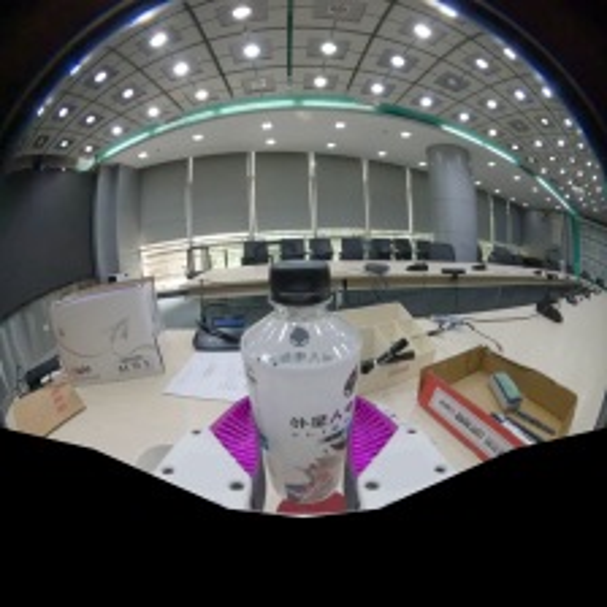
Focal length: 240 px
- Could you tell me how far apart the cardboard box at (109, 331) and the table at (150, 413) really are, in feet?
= 0.7
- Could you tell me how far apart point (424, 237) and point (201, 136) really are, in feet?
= 19.7
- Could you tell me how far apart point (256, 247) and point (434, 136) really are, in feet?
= 13.6
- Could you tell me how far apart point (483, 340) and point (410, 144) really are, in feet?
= 15.7
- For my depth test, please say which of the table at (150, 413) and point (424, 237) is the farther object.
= point (424, 237)
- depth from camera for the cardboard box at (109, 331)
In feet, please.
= 1.3
